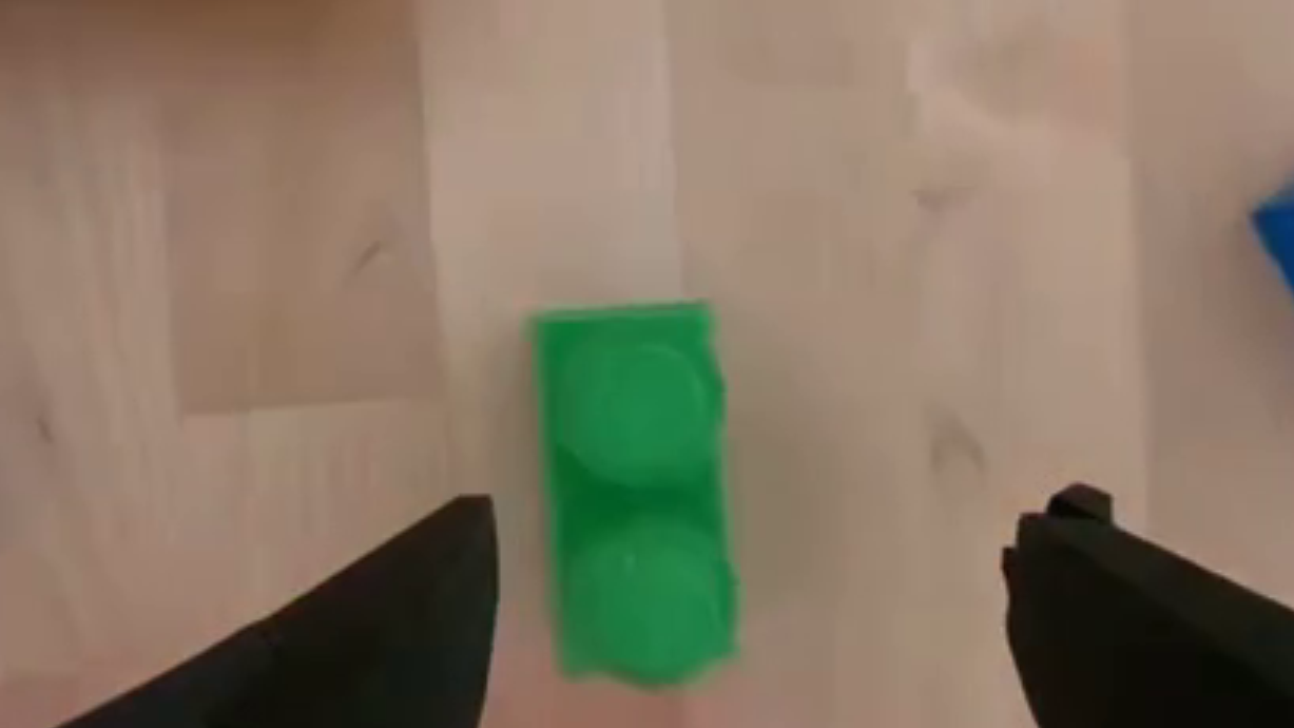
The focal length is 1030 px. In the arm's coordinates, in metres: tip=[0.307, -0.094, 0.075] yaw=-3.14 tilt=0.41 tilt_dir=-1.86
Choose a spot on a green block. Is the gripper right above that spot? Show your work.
Green block: at (637, 489)
Spot straight below the gripper: (672, 488)
Gap right in the image ≈ -0.005 m
Gap up in the image ≈ -0.001 m
Image right, in the arm's axes = (cos(yaw), sin(yaw)) = (cos(-3.14), sin(-3.14)) = (-1.000, -0.002)
Image up, in the arm's axes = (-sin(yaw), cos(yaw)) = (0.002, -1.000)
Move = gap right * image right + gap up * image up = -0.005 * (-1.000, -0.002) + (-0.001) * (0.002, -1.000) = (0.005, 0.001) m
New position = tip + move = (0.307, -0.094) + (0.005, 0.001) = (0.312, -0.093) m
Length of the move = sqrt(0.005^2 + 0.001^2) = 0.005 m
Lined up (within 0.02 m)? 0.005 < 0.02, so yes
